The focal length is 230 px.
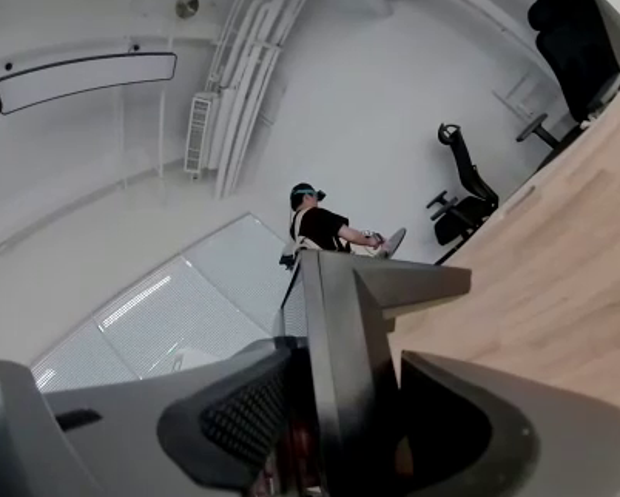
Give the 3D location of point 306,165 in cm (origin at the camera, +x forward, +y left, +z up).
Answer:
(259.9, 5.7, 94.5)

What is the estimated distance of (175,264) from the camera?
232.7cm

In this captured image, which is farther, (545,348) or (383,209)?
(383,209)

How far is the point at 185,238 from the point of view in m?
2.526

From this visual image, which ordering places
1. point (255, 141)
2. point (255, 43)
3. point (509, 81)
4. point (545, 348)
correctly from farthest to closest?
1. point (255, 141)
2. point (255, 43)
3. point (509, 81)
4. point (545, 348)

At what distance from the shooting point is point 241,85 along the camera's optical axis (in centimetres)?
197.2

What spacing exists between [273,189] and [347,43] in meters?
1.883

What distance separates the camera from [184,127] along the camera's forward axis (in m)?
2.488

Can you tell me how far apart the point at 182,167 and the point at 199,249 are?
1.285 metres

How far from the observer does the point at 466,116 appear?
1.534 m

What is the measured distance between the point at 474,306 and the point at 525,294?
123 mm

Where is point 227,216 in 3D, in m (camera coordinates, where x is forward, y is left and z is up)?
(2.915, 1.049, 0.393)

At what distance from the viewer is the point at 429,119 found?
1715 mm

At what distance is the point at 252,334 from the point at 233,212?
1.560 meters

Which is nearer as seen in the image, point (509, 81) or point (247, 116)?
point (509, 81)

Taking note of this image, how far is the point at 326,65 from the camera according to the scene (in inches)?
76.89

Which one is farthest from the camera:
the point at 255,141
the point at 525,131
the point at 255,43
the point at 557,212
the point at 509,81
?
the point at 255,141

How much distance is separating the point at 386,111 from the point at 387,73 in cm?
35.7

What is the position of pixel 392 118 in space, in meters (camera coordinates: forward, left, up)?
(1.881, -0.735, 1.206)

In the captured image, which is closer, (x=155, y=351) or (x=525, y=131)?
(x=525, y=131)

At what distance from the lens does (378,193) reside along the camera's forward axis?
89.81 inches

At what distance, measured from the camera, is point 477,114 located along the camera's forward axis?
1.476m

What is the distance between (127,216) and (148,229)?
0.977ft
